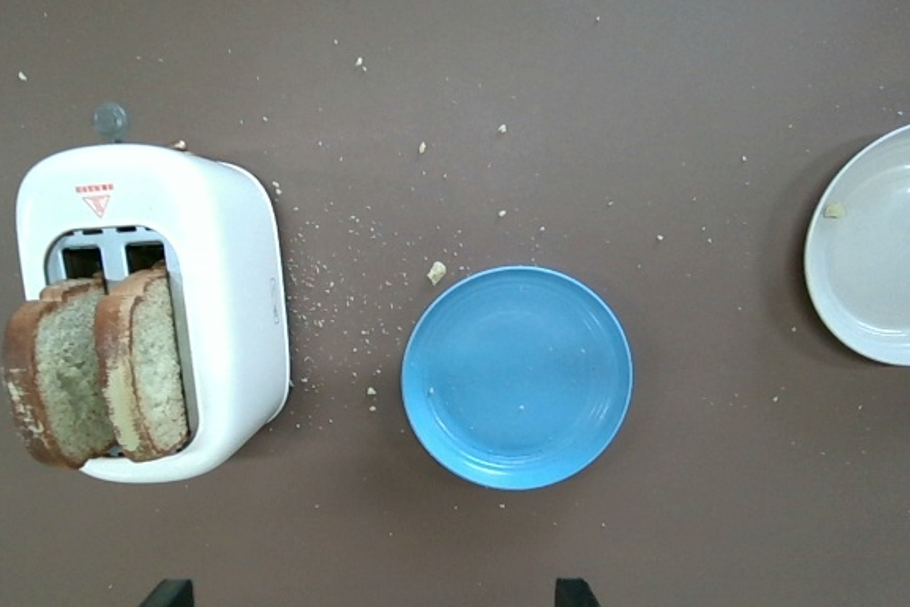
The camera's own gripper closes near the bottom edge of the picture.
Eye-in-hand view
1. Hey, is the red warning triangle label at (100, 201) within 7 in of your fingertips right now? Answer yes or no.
no
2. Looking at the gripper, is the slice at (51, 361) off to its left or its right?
left
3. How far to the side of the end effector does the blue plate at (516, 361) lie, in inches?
right by 4 in
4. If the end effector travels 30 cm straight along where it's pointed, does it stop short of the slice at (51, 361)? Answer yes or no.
no
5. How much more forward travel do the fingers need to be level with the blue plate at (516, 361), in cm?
38 cm
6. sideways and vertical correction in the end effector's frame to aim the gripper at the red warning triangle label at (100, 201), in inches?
left by 7 in, then up by 6 in
